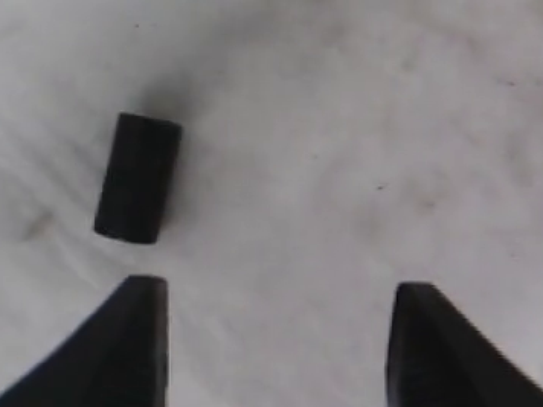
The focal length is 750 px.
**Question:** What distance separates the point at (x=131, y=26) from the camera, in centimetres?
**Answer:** Maybe 20.8 centimetres.

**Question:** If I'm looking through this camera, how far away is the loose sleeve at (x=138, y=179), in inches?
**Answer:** Estimated at 7.7 inches.

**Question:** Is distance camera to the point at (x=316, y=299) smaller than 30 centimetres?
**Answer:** yes

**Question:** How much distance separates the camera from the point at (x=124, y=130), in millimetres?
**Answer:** It's roughly 197 millimetres from the lens.

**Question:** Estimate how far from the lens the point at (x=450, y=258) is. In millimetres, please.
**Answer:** Approximately 215 millimetres.

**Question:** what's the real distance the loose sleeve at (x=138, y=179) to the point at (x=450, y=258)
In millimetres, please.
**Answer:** It comes to 90 millimetres.

